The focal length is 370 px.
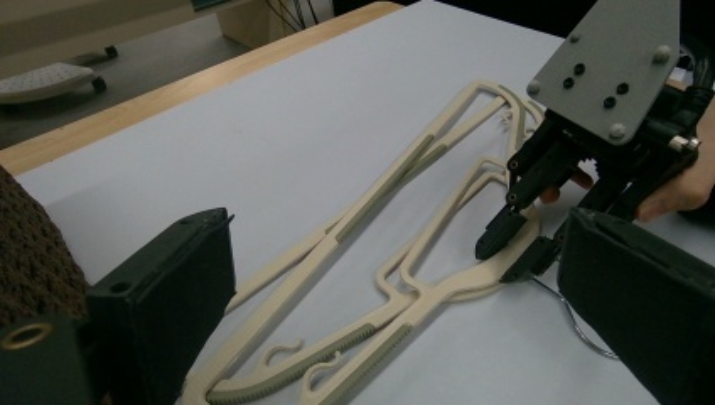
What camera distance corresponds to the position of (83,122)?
1.399ft

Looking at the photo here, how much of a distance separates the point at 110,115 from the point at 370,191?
34.4 centimetres

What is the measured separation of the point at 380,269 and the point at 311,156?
0.140 meters

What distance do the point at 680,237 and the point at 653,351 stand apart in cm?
27.6

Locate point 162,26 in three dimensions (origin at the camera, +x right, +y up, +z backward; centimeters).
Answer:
(-71.5, 64.6, -132.8)

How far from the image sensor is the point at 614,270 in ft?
0.247

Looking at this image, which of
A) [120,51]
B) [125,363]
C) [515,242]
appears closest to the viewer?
[125,363]

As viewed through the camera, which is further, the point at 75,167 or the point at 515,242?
the point at 75,167

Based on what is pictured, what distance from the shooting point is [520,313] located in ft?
0.770

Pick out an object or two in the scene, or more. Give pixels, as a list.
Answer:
- hangers (419, 243)

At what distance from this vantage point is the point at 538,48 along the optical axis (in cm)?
49.2

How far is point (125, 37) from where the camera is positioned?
126.6 cm

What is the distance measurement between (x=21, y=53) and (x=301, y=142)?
125.7 centimetres

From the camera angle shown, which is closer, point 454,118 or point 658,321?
point 658,321

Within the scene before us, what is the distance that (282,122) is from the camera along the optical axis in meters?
0.386

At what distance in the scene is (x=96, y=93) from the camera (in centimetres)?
161.0

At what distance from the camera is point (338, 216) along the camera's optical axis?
0.293 meters

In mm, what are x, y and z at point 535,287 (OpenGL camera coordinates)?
(120, -58, -247)
